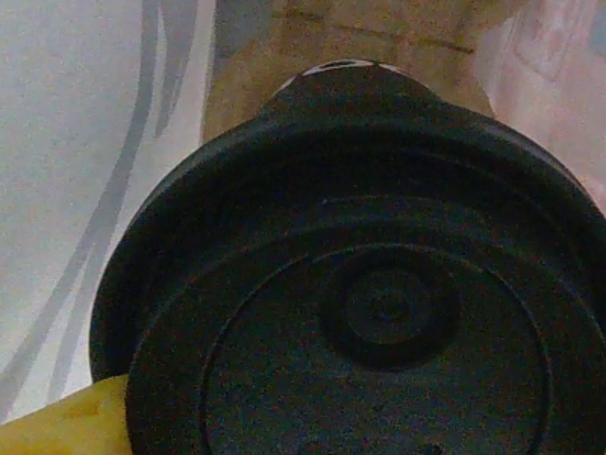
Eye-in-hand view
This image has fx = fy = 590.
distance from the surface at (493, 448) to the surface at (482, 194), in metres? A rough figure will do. 0.04 metres
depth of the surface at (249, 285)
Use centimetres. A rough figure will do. 7 centimetres
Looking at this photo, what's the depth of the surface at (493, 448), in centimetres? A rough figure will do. 8 centimetres
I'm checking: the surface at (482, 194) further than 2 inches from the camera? yep
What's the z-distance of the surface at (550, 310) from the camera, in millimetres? 72 millimetres
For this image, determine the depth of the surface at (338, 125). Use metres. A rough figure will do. 0.08 metres
